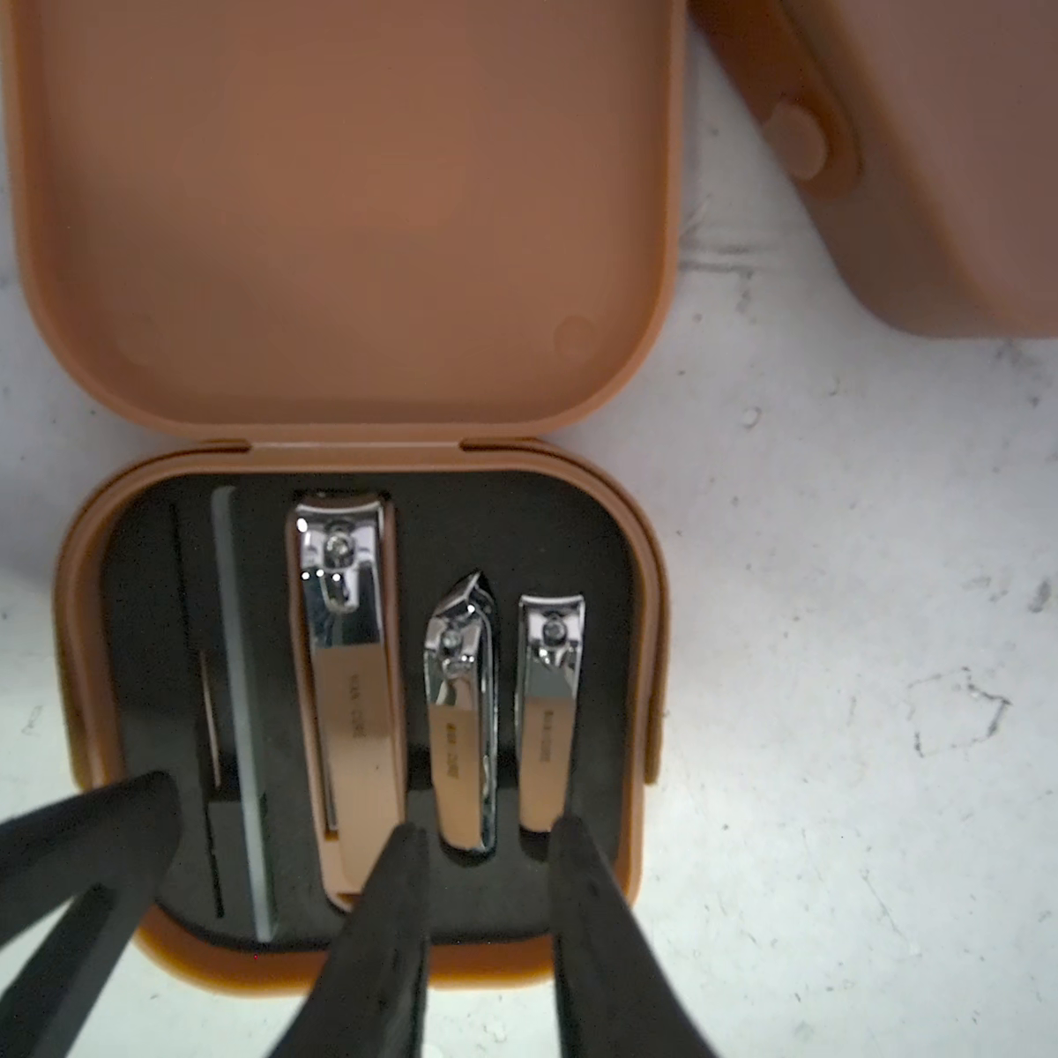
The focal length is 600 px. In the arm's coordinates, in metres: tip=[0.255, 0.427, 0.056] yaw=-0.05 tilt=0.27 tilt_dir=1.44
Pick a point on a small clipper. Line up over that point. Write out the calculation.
Small clipper: at (461, 622)
Where the gripper would land: (484, 761)
Gap right in the image ~ -0.004 m
Gap up in the image ~ 0.028 m
Image right, in the arm's axes = (cos(yaw), sin(yaw)) = (cos(-0.05), sin(-0.05)) = (0.999, -0.050)
Image up, in the arm's axes = (-sin(yaw), cos(yaw)) = (0.050, 0.999)
Move = gap right * image right + gap up * image up = -0.004 * (0.999, -0.050) + 0.028 * (0.050, 0.999) = (-0.003, 0.028) m
Goal = tip + move = (0.255, 0.427) + (-0.003, 0.028) = (0.252, 0.455) m
Length of the move = sqrt((-0.003)**2 + 0.028**2) = 0.028 m
Lined up already (within 0.02 m)? 0.028 >= 0.02, so no
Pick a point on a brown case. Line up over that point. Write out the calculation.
Brown case: at (1037, 160)
Where the gripper would land: (484, 761)
Gap right in the image ~ 0.079 m
Gap up in the image ~ 0.099 m
Image right, in the arm's axes = (cos(yaw), sin(yaw)) = (cos(-0.05), sin(-0.05)) = (0.999, -0.050)
Image up, in the arm's axes = (-sin(yaw), cos(yaw)) = (0.050, 0.999)
Move = gap right * image right + gap up * image up = 0.079 * (0.999, -0.050) + 0.099 * (0.050, 0.999) = (0.084, 0.095) m
Goal = tip + move = (0.255, 0.427) + (0.084, 0.095) = (0.339, 0.522) m
Length of the move = sqrt(0.084**2 + 0.095**2) = 0.127 m
Lined up already (within 0.02 m)? 0.127 >= 0.02, so no
